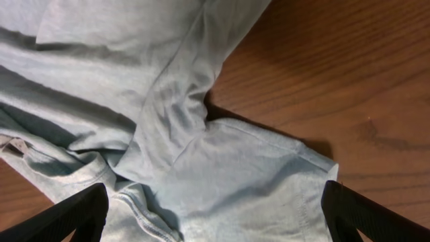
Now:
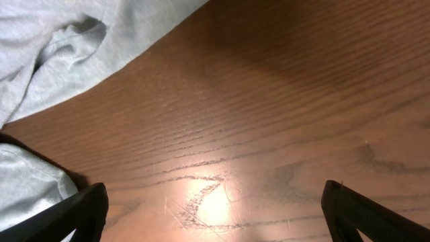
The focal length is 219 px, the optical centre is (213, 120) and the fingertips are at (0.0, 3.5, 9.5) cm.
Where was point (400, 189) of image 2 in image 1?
[402, 166]
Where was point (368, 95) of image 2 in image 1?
[372, 69]
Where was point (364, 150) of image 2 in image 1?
[366, 127]
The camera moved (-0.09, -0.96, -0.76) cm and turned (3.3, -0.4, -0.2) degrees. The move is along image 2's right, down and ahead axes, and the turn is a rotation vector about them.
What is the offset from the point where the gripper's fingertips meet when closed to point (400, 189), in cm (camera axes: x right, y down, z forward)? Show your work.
Match in image 1: (402, 166)
Lens distortion: small
Corrected for the turn = (402, 166) rotated by (-3.3, 0.4, 0.2) degrees = (407, 180)
Shift in y = 180 - 189 = -9 px, too small to triangulate
Depth ≈ 18.7 cm
Right of the camera ≈ 16.3 cm
Down from the camera ≈ 6.0 cm
From the fingertips = (right, down, depth) - fingertips = (16.3, 6.0, 18.7) - (0.0, 3.5, 9.5) = (16.3, 2.5, 9.2) cm
Between the fingers? no
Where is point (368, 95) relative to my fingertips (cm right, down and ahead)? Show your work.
Match in image 1: (372, 69)
Lens distortion: small
Corrected for the turn = (372, 69) rotated by (-3.3, 0.4, 0.2) degrees = (373, 82)
Shift in y = 82 - 95 = -13 px
Pixels from centre = 82 - 120 = -38 px
Depth = (focal length * move down - pixels from centre * move ahead) / shift = (219 * (-0.96) - (-38) * (-0.76)) / (-13) = (-210.24 - 28.88) / (-13) = -239.12 / (-13) = 18.4 cm
Right of the camera ≈ 13.2 cm
Down from the camera ≈ -2.1 cm
From the fingertips = (right, down, depth) - fingertips = (13.2, -2.1, 18.4) - (0.0, 3.5, 9.5) = (13.2, -5.6, 8.9) cm
Between the fingers? no
